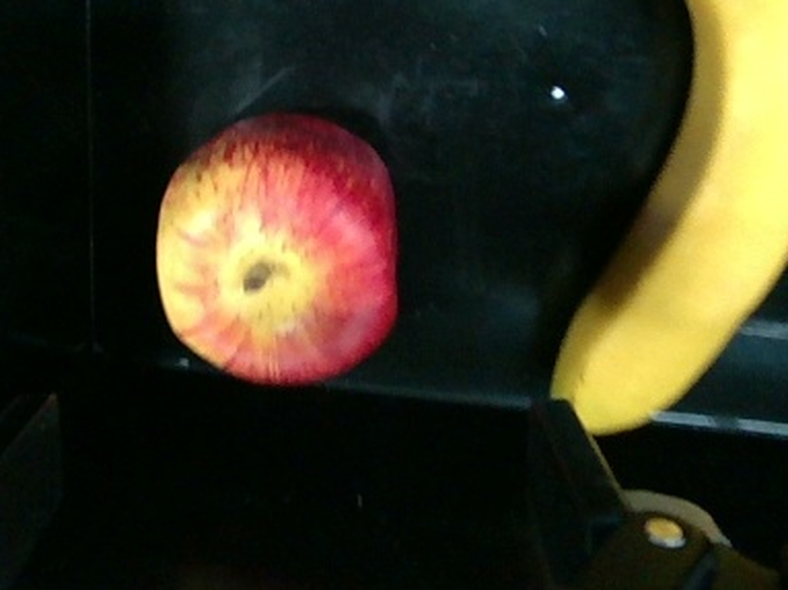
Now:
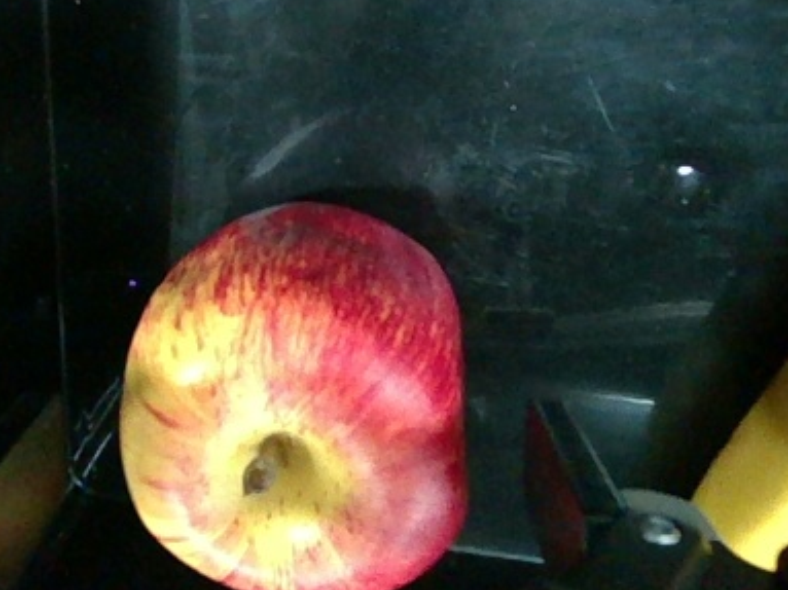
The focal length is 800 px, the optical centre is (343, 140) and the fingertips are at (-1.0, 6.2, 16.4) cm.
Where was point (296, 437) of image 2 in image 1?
[278, 256]
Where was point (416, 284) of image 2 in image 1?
[362, 159]
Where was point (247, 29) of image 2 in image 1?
out of view
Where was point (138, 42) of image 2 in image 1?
out of view
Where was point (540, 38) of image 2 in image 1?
out of view
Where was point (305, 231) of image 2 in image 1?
[284, 125]
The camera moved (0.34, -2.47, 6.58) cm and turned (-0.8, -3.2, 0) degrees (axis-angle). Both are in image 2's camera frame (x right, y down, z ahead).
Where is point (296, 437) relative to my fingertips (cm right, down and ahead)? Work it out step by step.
Same point in image 1: (278, 256)
Lens distortion: small
With the camera's turn undone = (278, 256) rotated by (0.8, 3.2, 0) degrees = (323, 244)
Disparity in y = 244 - 437 = -193 px
Pixels from centre = 244 - 140 = 104 px
Depth = (focal length · move down - pixels from centre · move ahead) / disparity = (800 · (-2.47) - 104 · 6.58) / (-193) = (-1976 - 684.32) / (-193) = -2660.32 / (-193) = 13.8 cm
Right of the camera = (x - centre x) · depth / focal length = (296 - 343) · 13.8 / 800 = -0.8 cm
Down from the camera = (y - centre y) · depth / focal length = (437 - 140) · 13.8 / 800 = 5.1 cm
Offset = (right, down, depth) - fingertips = (-0.8, 5.1, 13.8) - (-1.0, 6.2, 16.4) = (0.2, -1.1, -2.6) cm
Between the fingers? maybe
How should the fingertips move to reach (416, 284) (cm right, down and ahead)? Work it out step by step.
Same point in image 1: (362, 159)
Lens distortion: small
With the camera's turn undone = (362, 159) rotated by (0.8, 3.2, 0) degrees = (407, 148)
Disparity in y = 148 - 284 = -136 px
Pixels from centre = 148 - 140 = 8 px
Depth = (focal length · move down - pixels from centre · move ahead) / disparity = (800 · (-2.47) - 8 · 6.58) / (-136) = (-1976 - 52.64) / (-136) = -2028.64 / (-136) = 14.9 cm
Right of the camera = (x - centre x) · depth / focal length = (416 - 343) · 14.9 / 800 = 1.4 cm
Down from the camera = (y - centre y) · depth / focal length = (284 - 140) · 14.9 / 800 = 2.7 cm
Offset = (right, down, depth) - fingertips = (1.4, 2.7, 14.9) - (-1.0, 6.2, 16.4) = (2.4, -3.5, -1.5) cm
Between the fingers? no
